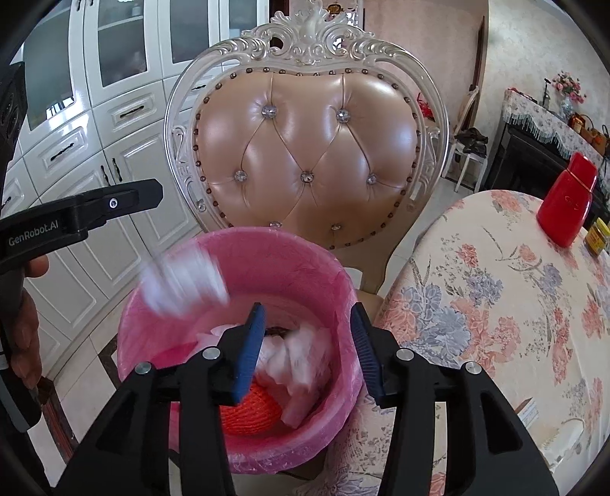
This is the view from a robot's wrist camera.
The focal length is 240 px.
- the spot at (134,386)-the spot at (469,231) closer to camera: the spot at (134,386)
- 3D dist the spot at (122,157) to the spot at (369,180): 1083 millimetres
- the spot at (122,157) z-depth: 776 millimetres
- Euclidean the spot at (469,231)–the spot at (345,155): 252 millimetres
